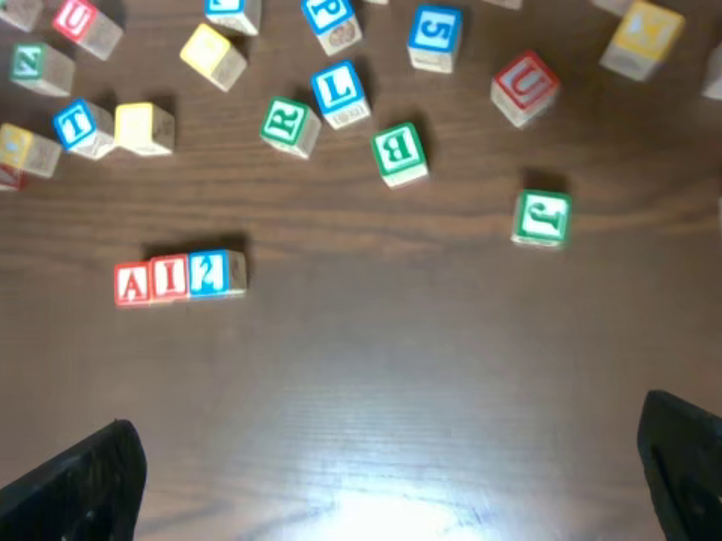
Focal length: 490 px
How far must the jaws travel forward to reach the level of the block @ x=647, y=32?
Approximately 10.2in.
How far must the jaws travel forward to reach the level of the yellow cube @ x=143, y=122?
Approximately 11.6in.
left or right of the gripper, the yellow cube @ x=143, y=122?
Left.
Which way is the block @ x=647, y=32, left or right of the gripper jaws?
Right.
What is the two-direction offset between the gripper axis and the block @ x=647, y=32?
6.5in to the right, 3.1in up.
